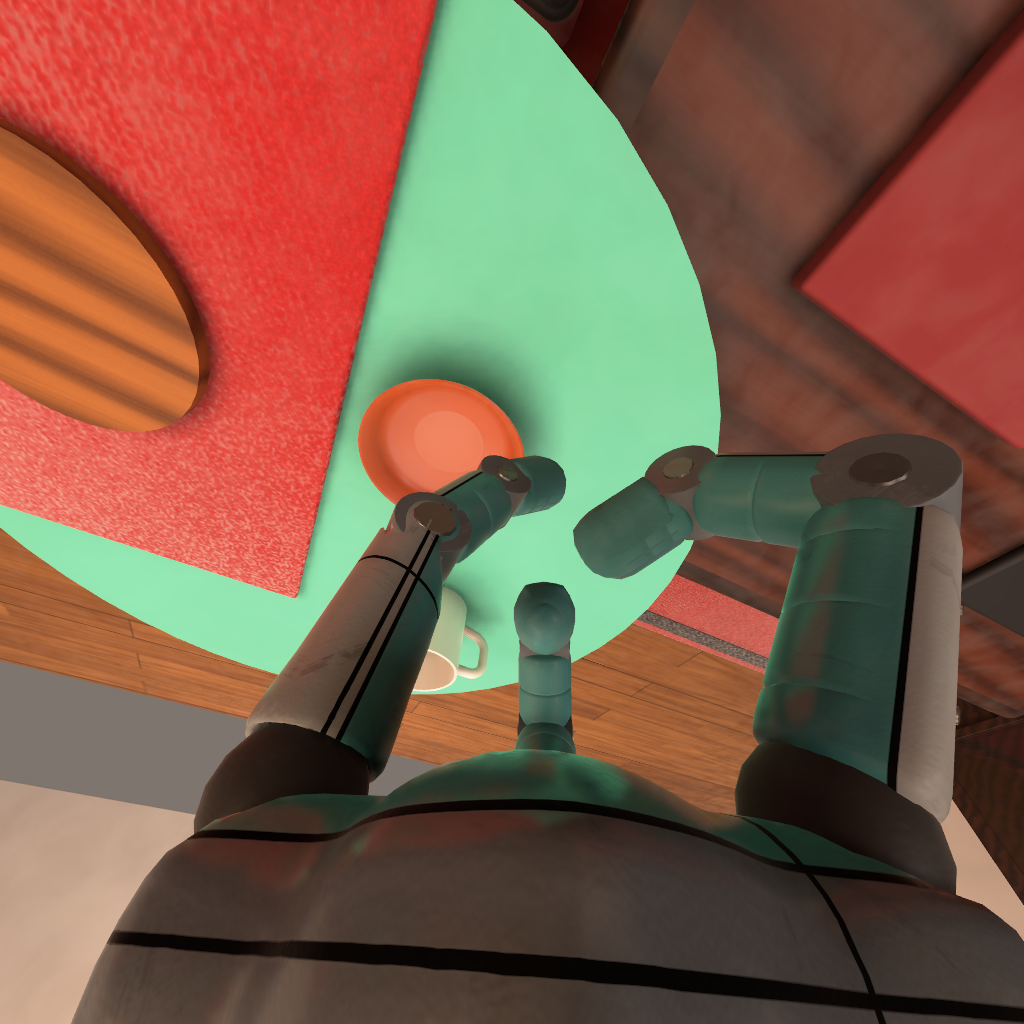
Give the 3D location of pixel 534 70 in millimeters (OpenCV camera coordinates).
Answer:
(11, -223, 198)

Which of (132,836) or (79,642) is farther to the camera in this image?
(132,836)

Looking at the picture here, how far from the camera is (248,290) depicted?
0.26m

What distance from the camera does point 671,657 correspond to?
4.406 ft

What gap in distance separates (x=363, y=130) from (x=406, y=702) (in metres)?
0.28

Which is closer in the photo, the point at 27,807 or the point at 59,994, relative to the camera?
the point at 59,994

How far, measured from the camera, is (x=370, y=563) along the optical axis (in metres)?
0.07

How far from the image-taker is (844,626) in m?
0.05

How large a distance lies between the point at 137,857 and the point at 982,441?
4.86 metres

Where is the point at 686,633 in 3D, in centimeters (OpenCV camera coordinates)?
(54.1, 37.7, 121.5)

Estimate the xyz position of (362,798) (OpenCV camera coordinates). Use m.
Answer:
(-0.016, 0.031, 0.043)

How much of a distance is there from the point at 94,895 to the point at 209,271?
180.96 inches

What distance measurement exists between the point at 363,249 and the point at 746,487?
269 mm

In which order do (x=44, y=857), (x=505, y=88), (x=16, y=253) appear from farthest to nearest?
1. (x=44, y=857)
2. (x=16, y=253)
3. (x=505, y=88)

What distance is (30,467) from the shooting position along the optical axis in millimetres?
371

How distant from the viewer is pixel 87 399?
0.31 metres

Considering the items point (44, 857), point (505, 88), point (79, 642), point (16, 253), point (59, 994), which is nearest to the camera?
point (505, 88)

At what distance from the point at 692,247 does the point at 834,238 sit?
3.62 inches

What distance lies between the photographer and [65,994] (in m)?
2.42

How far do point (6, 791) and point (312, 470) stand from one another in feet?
15.56

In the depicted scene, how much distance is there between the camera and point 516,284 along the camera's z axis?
25.8 centimetres

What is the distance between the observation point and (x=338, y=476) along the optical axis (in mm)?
366

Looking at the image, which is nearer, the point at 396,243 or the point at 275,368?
the point at 396,243
